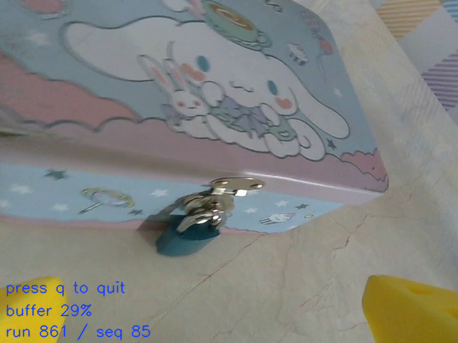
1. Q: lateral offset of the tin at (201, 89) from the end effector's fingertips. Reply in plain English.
Laterally, the tin at (201, 89) lies away from the gripper tips by 0.004 m left.
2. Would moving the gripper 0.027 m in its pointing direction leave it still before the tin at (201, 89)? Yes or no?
Yes
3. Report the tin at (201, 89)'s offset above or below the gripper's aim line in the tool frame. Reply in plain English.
From the hand camera's perspective, the tin at (201, 89) is offset from the gripper centerline by 0.055 m up.
